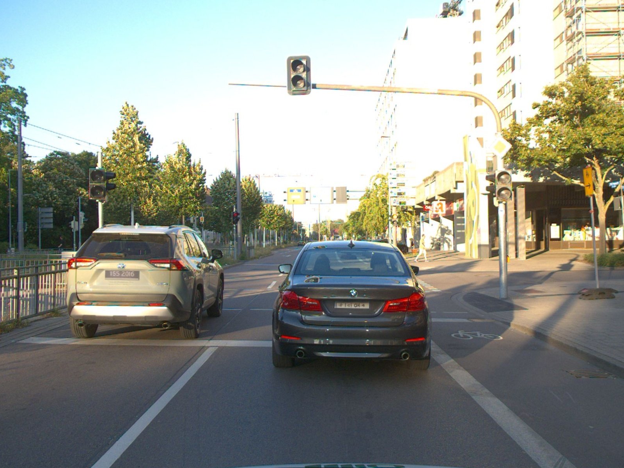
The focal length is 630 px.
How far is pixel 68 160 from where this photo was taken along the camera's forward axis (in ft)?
248

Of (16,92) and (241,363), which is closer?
(241,363)

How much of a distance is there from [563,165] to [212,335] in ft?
95.5

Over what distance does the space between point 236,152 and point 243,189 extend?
8520 millimetres

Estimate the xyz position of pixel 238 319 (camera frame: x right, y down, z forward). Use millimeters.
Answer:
(-1358, 1506, 11590)

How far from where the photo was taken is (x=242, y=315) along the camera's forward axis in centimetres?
1209

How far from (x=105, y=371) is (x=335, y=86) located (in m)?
11.0

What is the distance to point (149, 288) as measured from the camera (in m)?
8.61

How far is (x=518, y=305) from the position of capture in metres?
13.8

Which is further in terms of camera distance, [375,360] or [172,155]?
[172,155]

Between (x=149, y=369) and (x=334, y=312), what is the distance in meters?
2.45

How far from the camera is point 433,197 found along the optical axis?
204 ft

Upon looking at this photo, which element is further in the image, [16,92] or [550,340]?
[16,92]

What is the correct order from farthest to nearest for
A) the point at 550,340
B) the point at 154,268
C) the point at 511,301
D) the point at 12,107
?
the point at 12,107 → the point at 511,301 → the point at 550,340 → the point at 154,268

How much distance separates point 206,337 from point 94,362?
2.21m

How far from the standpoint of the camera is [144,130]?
2582 centimetres

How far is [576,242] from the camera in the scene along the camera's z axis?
4724 cm

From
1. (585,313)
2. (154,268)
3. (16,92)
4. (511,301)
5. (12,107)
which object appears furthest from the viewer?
(16,92)

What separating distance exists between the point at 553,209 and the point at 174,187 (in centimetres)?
2895

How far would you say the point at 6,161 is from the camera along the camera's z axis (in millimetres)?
65637

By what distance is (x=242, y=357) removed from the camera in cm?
806

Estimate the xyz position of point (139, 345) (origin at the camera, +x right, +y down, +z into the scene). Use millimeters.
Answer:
(-2372, 1465, 8715)

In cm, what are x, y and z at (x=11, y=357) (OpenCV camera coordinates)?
(-379, 148, 801)
